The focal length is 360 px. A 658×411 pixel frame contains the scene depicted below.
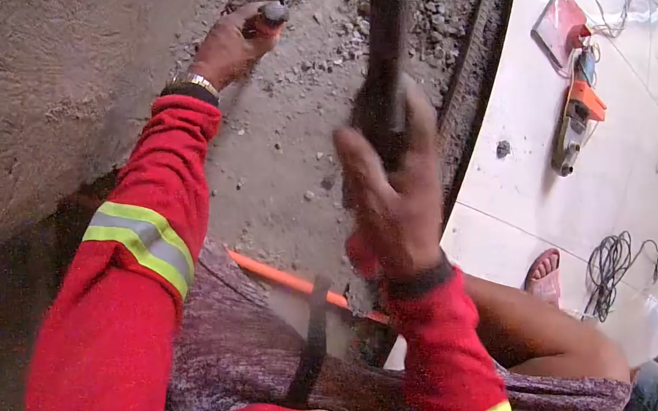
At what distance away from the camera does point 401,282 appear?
0.267 m

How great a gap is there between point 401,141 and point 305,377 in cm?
27.4

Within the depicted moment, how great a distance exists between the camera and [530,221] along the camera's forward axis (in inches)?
27.56

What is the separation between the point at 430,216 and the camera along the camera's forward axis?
0.256 meters

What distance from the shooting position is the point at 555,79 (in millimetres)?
646

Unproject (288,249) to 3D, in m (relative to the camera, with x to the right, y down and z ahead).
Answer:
(-0.076, 0.082, 0.656)

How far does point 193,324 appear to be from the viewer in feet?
1.164

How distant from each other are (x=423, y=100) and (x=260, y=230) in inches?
18.23

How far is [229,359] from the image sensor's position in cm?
35.8

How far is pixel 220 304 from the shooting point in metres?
0.371

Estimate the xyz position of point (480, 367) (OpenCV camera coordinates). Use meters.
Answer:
(0.137, 0.137, 0.269)

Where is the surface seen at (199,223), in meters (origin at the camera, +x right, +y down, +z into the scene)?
(-0.136, 0.017, 0.359)

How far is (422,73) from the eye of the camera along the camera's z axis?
0.642m

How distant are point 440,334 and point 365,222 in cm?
11.3

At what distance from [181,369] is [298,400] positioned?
0.466 feet

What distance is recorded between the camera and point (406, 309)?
0.268 m
